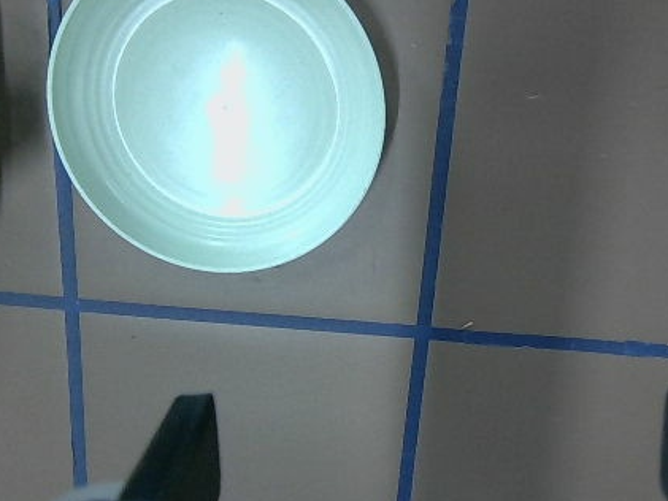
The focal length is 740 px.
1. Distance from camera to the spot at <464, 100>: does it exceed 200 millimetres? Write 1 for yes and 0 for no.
1
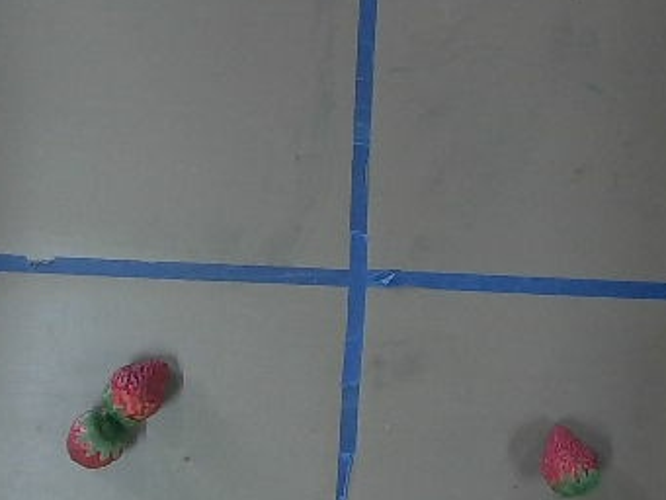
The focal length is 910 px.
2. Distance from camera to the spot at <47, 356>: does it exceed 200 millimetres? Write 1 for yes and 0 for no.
1
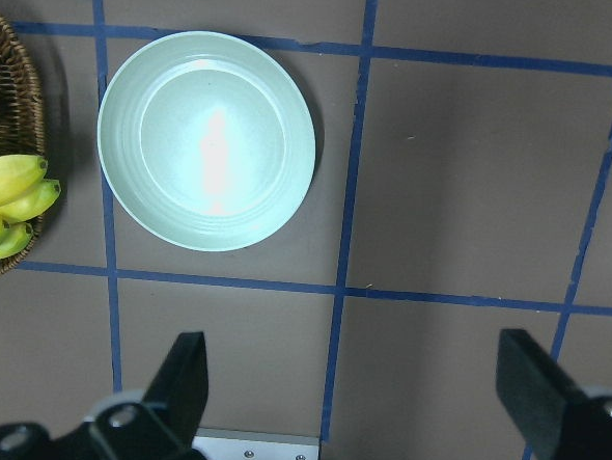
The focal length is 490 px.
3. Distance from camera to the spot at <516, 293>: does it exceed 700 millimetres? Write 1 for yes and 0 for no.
0
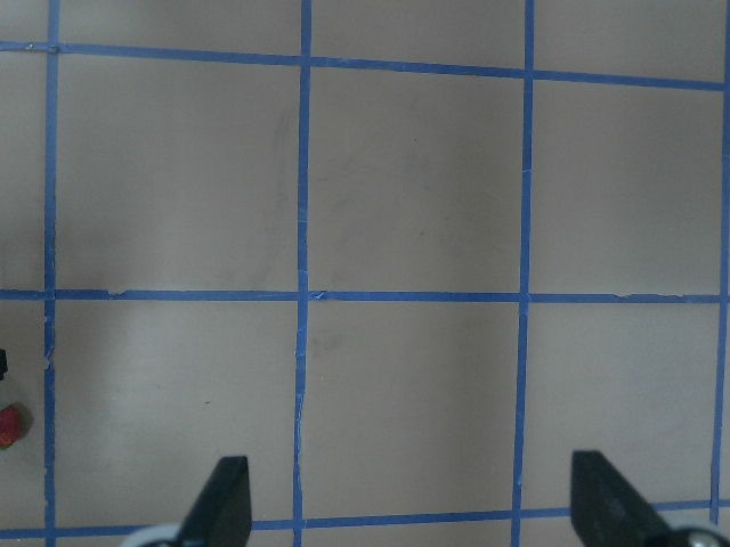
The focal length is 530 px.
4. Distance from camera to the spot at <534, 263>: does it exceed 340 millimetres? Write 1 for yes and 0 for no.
1
